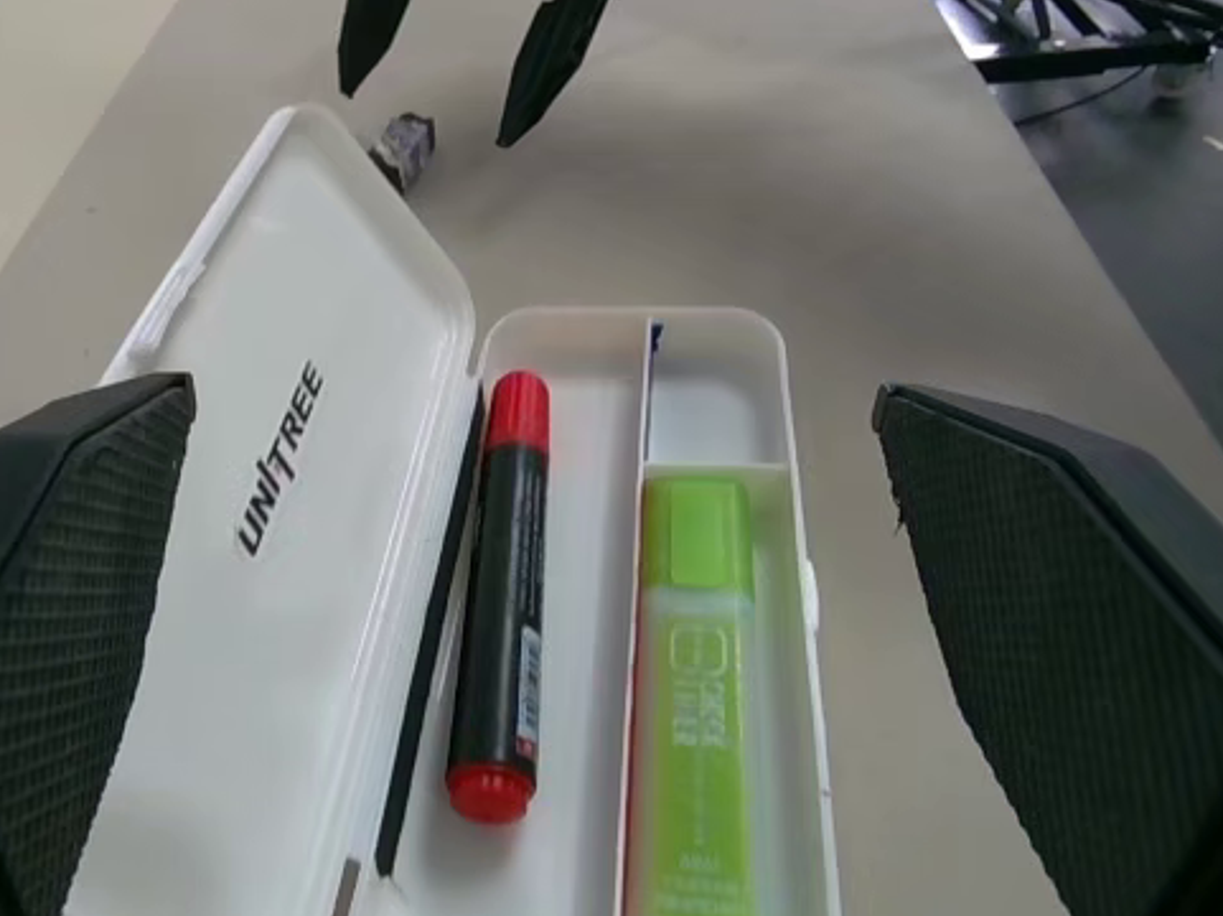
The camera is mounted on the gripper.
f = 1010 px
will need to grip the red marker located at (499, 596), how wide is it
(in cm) 1.7 cm.
